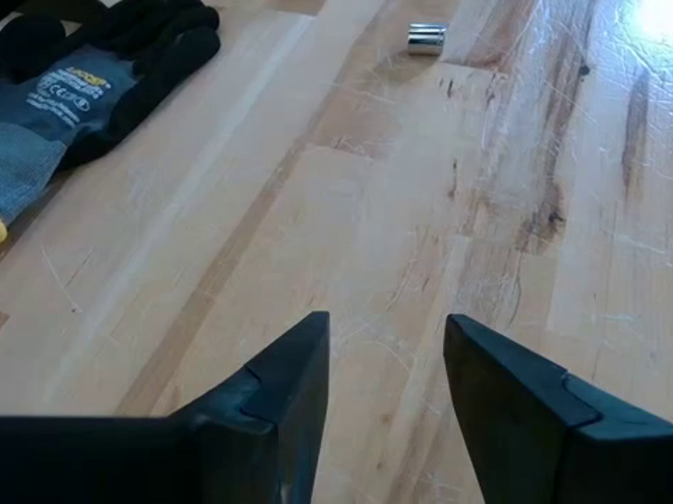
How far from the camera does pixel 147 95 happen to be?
0.265m

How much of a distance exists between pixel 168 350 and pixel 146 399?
0.069 ft

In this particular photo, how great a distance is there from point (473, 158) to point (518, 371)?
17.2 centimetres

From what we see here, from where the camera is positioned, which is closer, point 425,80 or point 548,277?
point 548,277

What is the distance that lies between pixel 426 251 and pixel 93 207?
17.2cm

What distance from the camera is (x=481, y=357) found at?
0.265 feet

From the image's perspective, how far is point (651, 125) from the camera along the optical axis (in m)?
0.228

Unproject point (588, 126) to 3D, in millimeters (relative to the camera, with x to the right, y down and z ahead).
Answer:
(128, -64, 231)

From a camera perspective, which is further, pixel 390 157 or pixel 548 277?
pixel 390 157

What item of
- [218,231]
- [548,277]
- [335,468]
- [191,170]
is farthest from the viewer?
[191,170]

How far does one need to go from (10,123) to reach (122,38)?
87mm

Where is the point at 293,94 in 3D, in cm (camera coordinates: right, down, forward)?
(-2.5, -9.2, 26.6)

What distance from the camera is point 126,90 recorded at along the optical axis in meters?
0.262

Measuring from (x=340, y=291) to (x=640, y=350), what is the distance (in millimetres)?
118

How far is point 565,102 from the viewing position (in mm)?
242

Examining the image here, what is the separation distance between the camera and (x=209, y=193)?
0.761 feet

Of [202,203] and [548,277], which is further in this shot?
[202,203]

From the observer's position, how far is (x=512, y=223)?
8.09 inches

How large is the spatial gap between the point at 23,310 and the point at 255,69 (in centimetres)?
18.5

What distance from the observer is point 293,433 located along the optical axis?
72 millimetres

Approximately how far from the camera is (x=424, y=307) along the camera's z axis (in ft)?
0.618

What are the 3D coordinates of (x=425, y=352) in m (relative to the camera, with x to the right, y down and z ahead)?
(0.035, 0.039, 0.178)

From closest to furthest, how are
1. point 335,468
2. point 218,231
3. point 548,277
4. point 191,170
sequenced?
point 335,468, point 548,277, point 218,231, point 191,170
